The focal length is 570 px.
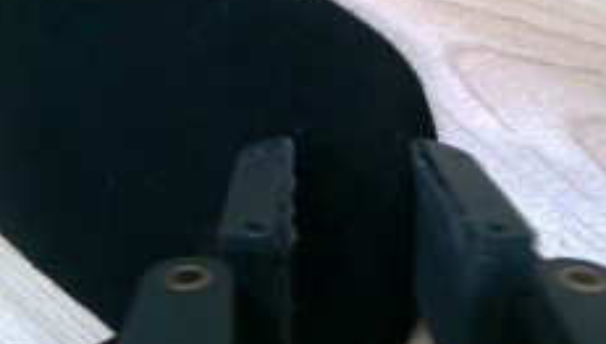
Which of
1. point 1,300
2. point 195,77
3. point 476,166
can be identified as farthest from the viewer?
point 1,300

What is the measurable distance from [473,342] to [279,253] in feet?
0.083

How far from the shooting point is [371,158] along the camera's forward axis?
98mm

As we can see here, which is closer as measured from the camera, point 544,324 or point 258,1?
point 544,324

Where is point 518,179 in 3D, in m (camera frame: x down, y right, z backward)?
(0.001, 0.042, -0.113)

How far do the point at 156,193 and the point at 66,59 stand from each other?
0.036 metres

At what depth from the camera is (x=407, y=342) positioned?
0.313ft

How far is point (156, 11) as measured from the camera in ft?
0.368

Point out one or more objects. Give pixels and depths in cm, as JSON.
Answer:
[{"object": "sock", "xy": [35, 56], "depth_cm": 11.5}]

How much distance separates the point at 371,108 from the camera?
10.0cm

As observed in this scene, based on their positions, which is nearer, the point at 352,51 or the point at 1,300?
the point at 352,51

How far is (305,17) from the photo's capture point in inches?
4.16

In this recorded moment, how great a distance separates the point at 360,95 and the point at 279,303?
4.4 cm

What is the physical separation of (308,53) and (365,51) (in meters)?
0.010

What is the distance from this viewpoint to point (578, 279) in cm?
6.6

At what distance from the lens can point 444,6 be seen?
0.124 meters

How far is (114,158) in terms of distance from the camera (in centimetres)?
10.5

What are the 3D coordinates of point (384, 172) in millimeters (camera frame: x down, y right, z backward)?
(0, 14, -97)
